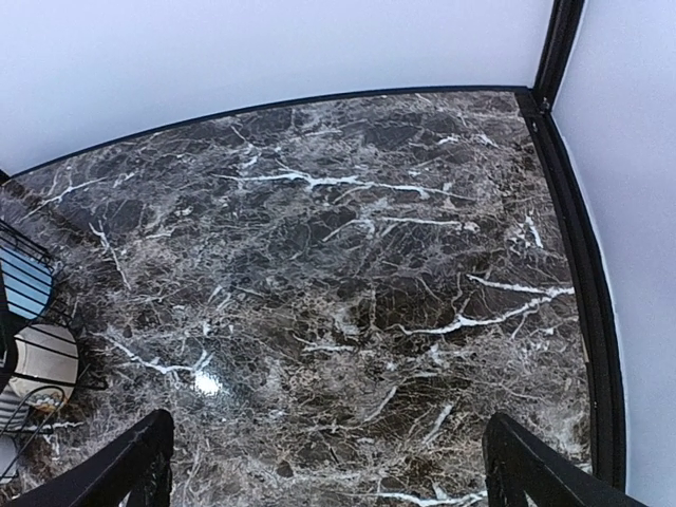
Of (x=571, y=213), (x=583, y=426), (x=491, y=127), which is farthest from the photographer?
(x=491, y=127)

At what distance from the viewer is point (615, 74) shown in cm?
27.6

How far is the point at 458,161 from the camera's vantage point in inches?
15.73

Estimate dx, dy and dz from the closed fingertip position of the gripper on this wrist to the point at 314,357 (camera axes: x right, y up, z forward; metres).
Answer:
(-0.014, -0.047, 0.244)

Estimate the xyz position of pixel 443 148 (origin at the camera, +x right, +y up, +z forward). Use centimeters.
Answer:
(13.9, 12.8, 41.2)

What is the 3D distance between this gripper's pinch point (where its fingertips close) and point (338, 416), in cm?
23.6

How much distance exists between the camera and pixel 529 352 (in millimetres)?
296

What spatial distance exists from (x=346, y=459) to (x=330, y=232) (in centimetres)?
23.2

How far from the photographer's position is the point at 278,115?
49.0cm

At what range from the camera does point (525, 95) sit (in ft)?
1.47

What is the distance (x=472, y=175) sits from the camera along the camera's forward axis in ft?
1.27

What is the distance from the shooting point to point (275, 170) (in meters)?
0.45

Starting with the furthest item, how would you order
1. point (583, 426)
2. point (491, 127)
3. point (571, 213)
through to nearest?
point (491, 127) > point (571, 213) > point (583, 426)

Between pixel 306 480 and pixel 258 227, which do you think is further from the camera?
pixel 258 227

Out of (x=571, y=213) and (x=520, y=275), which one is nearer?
(x=520, y=275)

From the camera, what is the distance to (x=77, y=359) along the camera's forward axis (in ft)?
1.16

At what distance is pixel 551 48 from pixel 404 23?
206 millimetres

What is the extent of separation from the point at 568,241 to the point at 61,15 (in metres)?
0.73

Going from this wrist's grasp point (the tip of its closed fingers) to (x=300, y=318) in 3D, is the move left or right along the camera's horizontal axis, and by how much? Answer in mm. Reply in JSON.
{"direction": "left", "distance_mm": 28}

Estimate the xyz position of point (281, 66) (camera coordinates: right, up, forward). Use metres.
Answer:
(-0.067, 0.269, 0.467)

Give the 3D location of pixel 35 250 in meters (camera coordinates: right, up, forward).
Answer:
(-0.516, 0.006, 0.494)

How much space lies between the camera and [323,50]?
17.39 inches

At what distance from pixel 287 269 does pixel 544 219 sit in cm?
28.7

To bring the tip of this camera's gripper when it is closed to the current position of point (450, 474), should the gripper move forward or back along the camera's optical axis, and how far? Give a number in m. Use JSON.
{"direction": "forward", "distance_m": 0.172}

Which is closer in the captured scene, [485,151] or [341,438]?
[341,438]

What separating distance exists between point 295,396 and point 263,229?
189mm

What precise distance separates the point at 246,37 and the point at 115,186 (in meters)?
0.31
